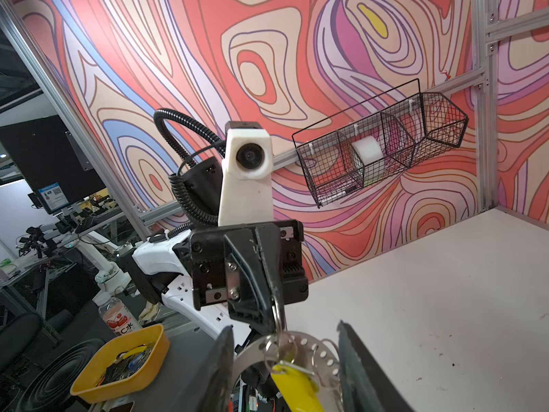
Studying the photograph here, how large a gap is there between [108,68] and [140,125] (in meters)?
0.132

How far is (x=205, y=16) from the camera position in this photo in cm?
54.4

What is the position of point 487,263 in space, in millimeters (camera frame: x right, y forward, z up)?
(526, 554, -133)

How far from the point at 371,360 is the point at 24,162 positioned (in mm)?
896

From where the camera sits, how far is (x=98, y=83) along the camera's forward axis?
1.902 feet

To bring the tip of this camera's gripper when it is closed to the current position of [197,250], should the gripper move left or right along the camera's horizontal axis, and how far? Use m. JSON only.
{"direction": "left", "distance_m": 0.063}

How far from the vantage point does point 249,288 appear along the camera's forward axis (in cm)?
17.3

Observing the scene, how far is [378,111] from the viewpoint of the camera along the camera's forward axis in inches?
24.67

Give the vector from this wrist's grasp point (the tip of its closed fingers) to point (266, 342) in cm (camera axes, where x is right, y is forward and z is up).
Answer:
(-0.6, 2.7, -1.6)

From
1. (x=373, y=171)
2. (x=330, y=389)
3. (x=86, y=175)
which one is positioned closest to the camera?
(x=330, y=389)

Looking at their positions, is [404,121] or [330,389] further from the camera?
[404,121]

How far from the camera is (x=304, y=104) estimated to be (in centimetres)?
61.8

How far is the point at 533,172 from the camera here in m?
0.591

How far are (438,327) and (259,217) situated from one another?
0.502 m

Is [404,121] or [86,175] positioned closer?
[404,121]

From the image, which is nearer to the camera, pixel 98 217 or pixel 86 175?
pixel 86 175

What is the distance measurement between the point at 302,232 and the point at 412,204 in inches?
26.70

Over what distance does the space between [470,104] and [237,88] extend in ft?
2.155

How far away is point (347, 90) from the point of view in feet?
2.003

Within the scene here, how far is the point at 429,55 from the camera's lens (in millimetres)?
594

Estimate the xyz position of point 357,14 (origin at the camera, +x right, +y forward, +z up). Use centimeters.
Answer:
(20.4, 55.8, 44.0)

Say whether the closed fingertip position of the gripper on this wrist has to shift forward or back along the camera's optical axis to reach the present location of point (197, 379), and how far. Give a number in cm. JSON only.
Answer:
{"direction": "back", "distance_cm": 2.7}

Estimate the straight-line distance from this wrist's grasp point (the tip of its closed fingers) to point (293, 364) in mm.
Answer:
34

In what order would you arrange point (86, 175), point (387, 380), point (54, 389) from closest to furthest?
1. point (387, 380)
2. point (86, 175)
3. point (54, 389)

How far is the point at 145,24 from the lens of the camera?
54.4cm

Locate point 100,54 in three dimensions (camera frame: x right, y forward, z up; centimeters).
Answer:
(-41.1, 56.0, 33.7)

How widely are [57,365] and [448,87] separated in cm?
184.8
